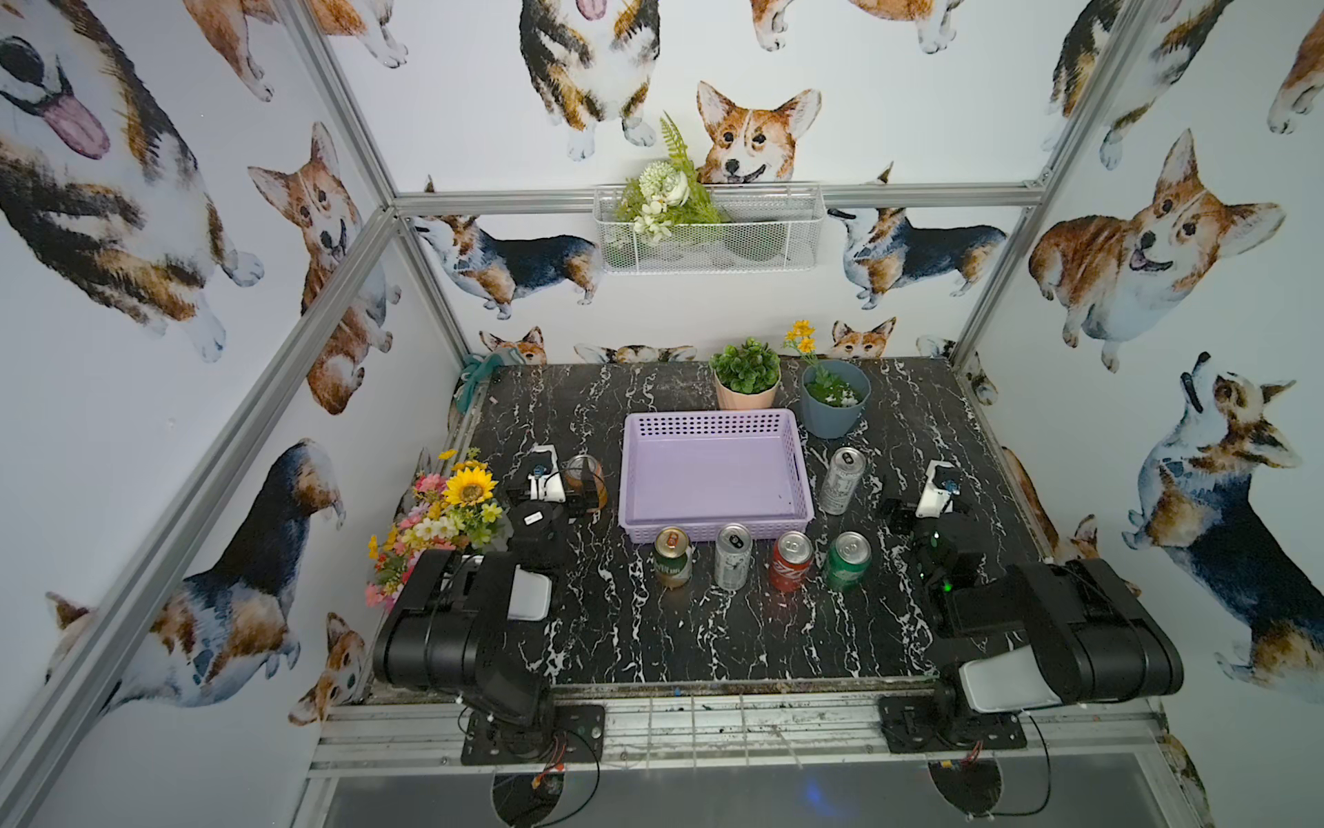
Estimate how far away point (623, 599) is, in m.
0.88
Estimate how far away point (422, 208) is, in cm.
93.8
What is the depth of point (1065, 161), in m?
0.89
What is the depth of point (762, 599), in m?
0.88
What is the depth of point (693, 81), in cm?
82.4
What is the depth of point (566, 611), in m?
0.87
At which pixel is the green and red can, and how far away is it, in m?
(673, 553), 0.824 m
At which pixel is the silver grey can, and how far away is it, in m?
(732, 566), 0.804 m
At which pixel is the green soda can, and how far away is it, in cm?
(849, 554), 81.4 cm
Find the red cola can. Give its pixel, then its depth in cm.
(793, 552), 81.6 cm
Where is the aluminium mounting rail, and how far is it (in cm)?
(819, 731), 76.4 cm
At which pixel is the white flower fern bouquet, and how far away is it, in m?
(668, 192), 0.788 m
